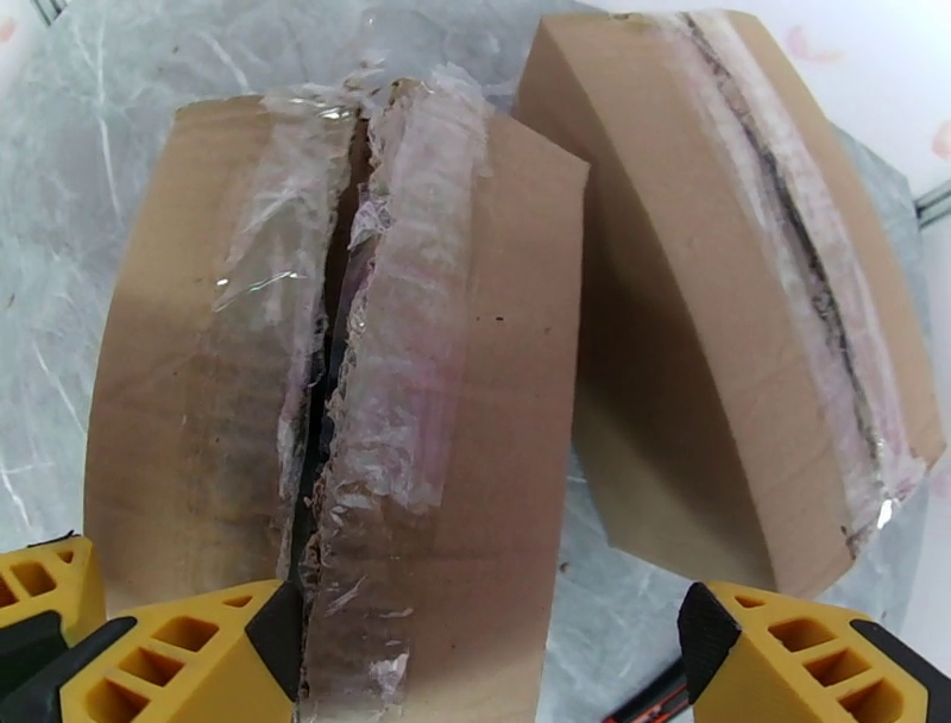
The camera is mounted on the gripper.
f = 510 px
Input: For someone behind the camera facing the same way, is the wrinkled glossy tape strip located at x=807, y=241 on their right-hand side?
Output: yes
Input: If the image were mistakenly rotated a full 360 degrees, which side of centre would the wrinkled glossy tape strip land on, left or right?
Output: right
